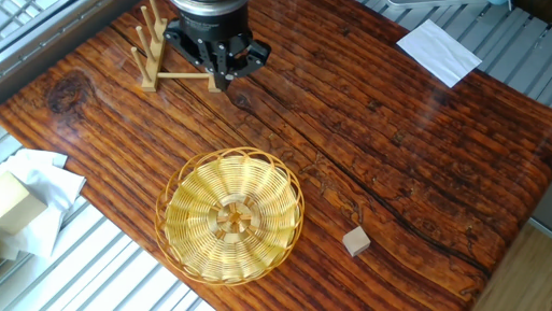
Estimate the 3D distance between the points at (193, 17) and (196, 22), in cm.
0.5
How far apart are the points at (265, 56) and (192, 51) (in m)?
0.10
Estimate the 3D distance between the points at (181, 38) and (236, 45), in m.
0.07
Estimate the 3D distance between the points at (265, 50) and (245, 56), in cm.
4.0
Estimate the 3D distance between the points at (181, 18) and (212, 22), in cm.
4.3
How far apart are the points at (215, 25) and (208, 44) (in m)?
0.07
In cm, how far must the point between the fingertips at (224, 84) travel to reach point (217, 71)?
3.6
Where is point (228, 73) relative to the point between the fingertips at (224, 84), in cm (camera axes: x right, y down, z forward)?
1.5, -1.0, -4.4
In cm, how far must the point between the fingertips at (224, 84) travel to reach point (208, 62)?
5.7
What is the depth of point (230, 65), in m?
0.61
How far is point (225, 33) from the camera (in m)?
0.53
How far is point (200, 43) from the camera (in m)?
0.56
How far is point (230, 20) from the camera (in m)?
0.51
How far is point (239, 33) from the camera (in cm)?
54.0
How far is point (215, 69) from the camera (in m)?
0.61
